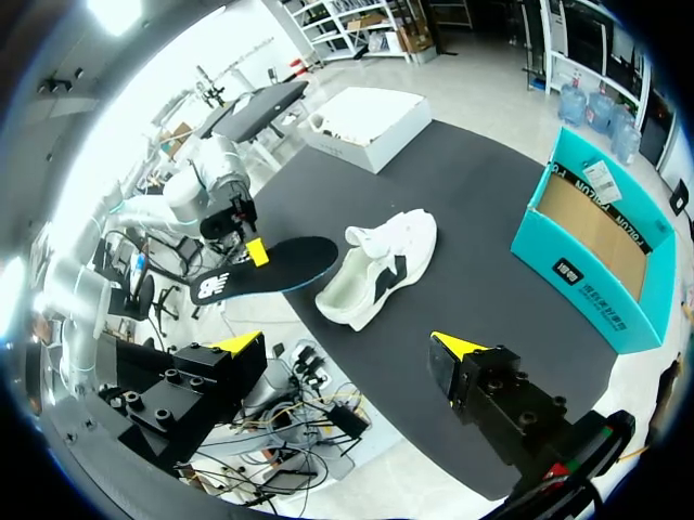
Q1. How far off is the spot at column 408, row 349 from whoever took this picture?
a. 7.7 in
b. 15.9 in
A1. b

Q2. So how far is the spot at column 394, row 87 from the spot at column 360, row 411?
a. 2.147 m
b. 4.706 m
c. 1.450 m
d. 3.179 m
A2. d

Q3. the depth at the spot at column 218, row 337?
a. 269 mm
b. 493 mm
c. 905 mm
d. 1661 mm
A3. d

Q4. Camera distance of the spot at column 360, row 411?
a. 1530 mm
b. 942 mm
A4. b

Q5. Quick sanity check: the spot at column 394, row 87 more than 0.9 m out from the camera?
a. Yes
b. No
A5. a

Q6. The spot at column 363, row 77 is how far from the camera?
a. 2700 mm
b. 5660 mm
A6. a

